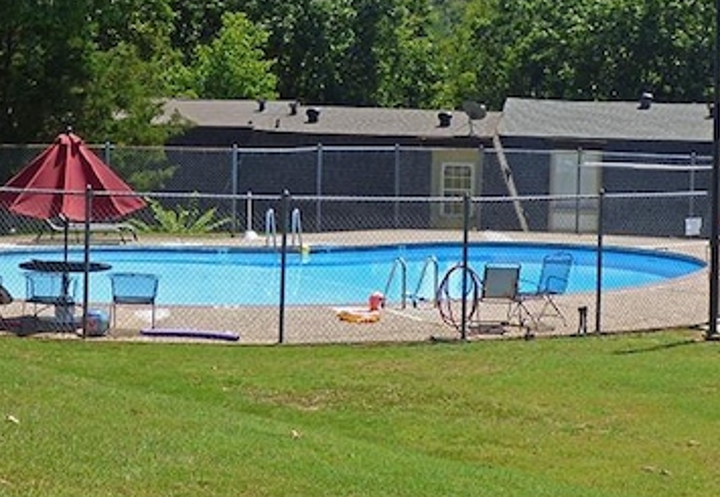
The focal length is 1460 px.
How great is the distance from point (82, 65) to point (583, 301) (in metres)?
16.6

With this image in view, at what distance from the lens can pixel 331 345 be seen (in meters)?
18.4

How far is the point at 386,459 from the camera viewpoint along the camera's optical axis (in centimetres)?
1101

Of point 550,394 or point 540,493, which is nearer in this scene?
point 540,493

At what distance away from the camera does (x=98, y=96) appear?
35688mm

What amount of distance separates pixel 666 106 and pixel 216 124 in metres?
12.9

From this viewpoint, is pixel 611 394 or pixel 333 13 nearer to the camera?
pixel 611 394

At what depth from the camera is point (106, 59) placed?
118 feet

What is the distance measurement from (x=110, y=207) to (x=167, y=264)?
743cm

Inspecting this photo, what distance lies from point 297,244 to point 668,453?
19.6 meters

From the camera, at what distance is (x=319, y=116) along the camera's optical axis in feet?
130

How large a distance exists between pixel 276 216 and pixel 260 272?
6.26 m

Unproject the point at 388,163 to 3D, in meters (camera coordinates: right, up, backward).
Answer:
(0.73, 2.19, -37.49)

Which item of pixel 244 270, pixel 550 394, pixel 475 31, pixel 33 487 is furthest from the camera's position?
pixel 475 31

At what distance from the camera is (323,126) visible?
38.4 m

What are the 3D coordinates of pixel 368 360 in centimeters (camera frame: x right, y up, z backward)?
(9, -131, -1725)

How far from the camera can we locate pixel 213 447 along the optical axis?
34.3 feet

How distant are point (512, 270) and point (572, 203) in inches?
687

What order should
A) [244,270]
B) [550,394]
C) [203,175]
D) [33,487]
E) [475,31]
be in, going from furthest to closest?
[475,31] > [203,175] > [244,270] > [550,394] > [33,487]

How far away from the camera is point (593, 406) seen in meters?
14.7

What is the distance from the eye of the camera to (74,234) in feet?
99.0

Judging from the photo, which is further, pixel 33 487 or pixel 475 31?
pixel 475 31

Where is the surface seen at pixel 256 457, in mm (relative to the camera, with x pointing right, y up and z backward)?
(-724, -1458, -10235)
